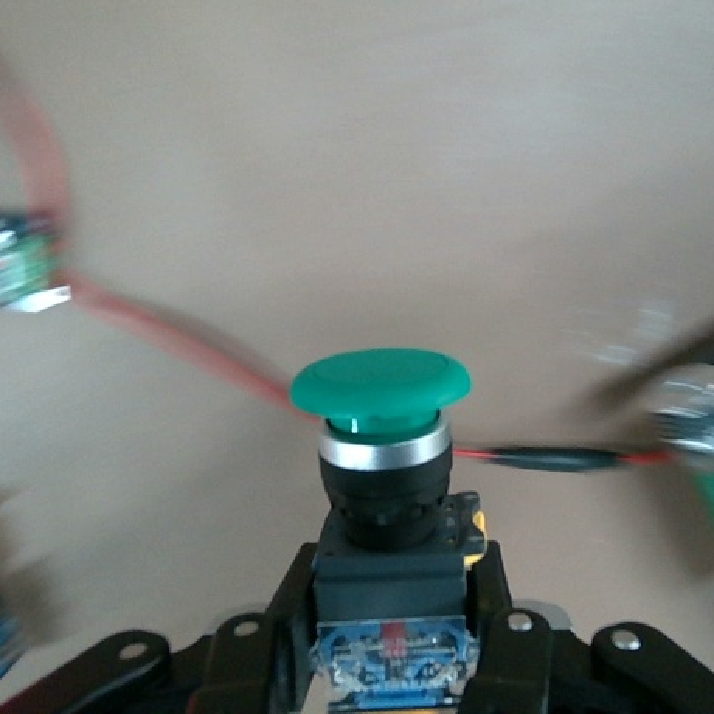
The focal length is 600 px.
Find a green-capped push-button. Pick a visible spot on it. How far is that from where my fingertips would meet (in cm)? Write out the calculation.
Where the fingertips would meet: pixel (400, 575), depth ≈ 16.4 cm
Green-capped push-button: pixel (387, 395), depth ≈ 12.6 cm
Ahead = object depth - fingertip depth = 12.6 - 16.4 = -3.8 cm
Right of the fingertips ≈ 0.0 cm
Down from the fingertips ≈ -5.2 cm
Straight-line distance = √(ahead² + right² + down²) = √((-3.8)² + 0.0² + (-5.2)²) = 6.4 cm
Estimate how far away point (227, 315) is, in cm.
24.5
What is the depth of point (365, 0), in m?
0.220
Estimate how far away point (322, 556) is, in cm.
13.2
